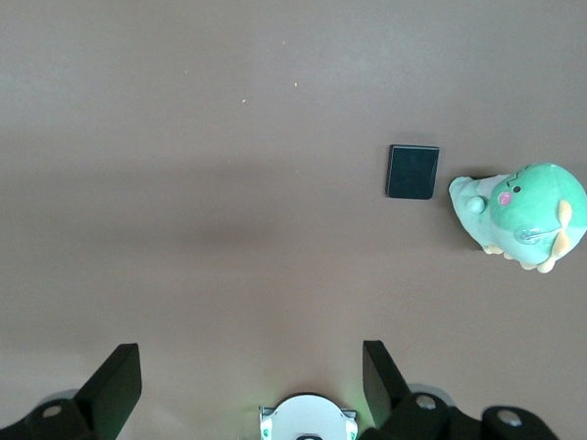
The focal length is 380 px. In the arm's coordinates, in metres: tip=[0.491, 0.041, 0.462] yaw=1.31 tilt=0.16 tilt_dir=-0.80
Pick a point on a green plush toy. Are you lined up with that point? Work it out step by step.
Green plush toy: at (525, 215)
Spot straight below the gripper: (290, 176)
Offset right in the picture: about 0.280 m
Offset up in the picture: about -0.018 m
Picture right, in the arm's axes = (cos(yaw), sin(yaw)) = (cos(1.31), sin(1.31)) = (0.258, 0.966)
Picture up, in the arm's axes = (-sin(yaw), cos(yaw)) = (-0.966, 0.258)
Move = offset right * picture right + offset up * picture up = 0.280 * (0.258, 0.966) + (-0.018) * (-0.966, 0.258) = (0.090, 0.266) m
Goal = tip + move = (0.491, 0.041) + (0.090, 0.266) = (0.581, 0.307) m
Length of the move = sqrt(0.090^2 + 0.266^2) = 0.281 m
Lined up (within 0.02 m)? 0.281 >= 0.02, so no
